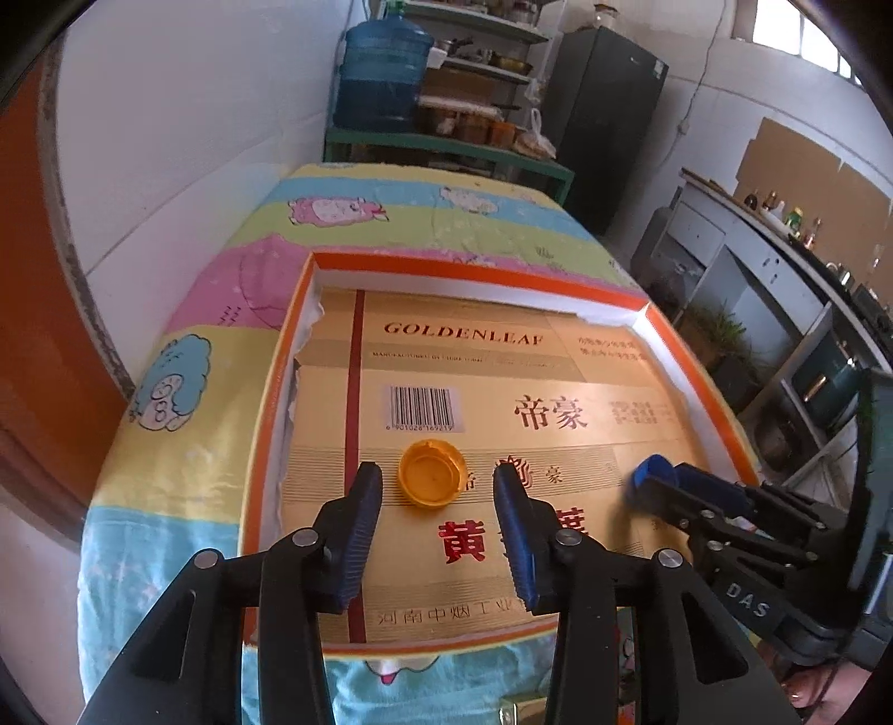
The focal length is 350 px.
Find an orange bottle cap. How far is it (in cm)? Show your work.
Pixel: (431, 473)
Edge pixels: (406, 449), (455, 497)
Size in pixels = sqrt((455 - 406)^2 + (497 - 449)^2) = 69 px
Actual size: about 3.0 cm
Distance from the camera = focal length * actual size / size in pixels = 350 * 3.0 / 69 = 15.2 cm
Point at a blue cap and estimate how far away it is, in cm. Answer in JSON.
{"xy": [651, 470], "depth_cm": 16.9}
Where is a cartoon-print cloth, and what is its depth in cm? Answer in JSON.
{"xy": [391, 207], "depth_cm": 38.6}
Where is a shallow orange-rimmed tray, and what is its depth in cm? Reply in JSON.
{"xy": [475, 274], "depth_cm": 24.6}
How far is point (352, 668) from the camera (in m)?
0.095
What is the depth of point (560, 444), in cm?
18.3
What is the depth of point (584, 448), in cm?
18.5
